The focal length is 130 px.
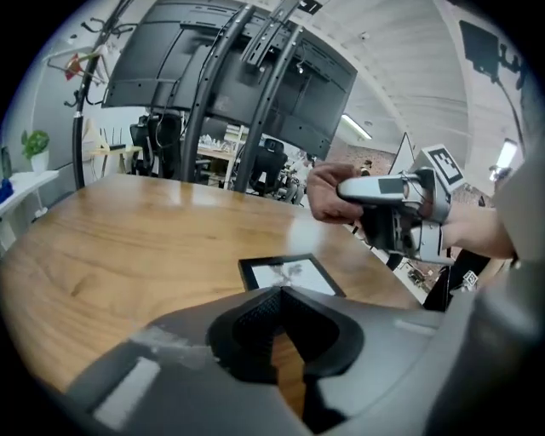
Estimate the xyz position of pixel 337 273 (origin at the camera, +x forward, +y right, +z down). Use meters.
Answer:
(0.248, 0.133, 0.112)

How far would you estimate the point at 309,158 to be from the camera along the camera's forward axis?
2285 mm

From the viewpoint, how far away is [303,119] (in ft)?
1.677

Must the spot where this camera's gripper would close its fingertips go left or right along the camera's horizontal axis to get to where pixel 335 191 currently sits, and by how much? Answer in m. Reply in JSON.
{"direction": "right", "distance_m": 0.069}

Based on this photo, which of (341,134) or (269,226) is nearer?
(269,226)

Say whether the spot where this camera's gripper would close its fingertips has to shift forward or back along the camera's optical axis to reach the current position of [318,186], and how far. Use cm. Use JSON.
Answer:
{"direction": "forward", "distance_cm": 4.5}

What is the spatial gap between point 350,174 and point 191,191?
1.348 feet

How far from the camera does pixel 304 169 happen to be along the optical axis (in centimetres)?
243.4

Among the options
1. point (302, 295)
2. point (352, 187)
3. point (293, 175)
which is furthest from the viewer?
point (293, 175)

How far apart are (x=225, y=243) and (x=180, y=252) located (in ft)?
0.252

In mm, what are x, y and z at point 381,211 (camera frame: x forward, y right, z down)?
(158, 155, -15)

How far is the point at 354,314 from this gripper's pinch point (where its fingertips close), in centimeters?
6.8

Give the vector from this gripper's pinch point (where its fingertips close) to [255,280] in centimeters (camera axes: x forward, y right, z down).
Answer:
(5.4, -3.5, 2.7)

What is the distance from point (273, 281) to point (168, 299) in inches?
5.37

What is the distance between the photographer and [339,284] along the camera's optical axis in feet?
0.718

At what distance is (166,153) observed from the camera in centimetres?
87.6

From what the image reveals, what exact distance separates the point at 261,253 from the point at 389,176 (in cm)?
22.5

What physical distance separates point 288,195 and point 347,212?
234.1cm

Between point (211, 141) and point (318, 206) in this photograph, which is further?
point (211, 141)

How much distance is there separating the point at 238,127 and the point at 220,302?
10.648 feet

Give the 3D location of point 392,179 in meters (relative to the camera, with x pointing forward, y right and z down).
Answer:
(0.113, 0.133, -0.048)

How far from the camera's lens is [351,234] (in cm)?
49.1

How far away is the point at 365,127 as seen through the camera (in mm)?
2390

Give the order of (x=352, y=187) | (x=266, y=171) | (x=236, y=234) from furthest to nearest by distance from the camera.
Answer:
(x=266, y=171), (x=236, y=234), (x=352, y=187)

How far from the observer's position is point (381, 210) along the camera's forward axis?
0.157 metres

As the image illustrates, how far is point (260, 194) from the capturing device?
2250mm

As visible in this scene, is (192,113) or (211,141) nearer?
(192,113)
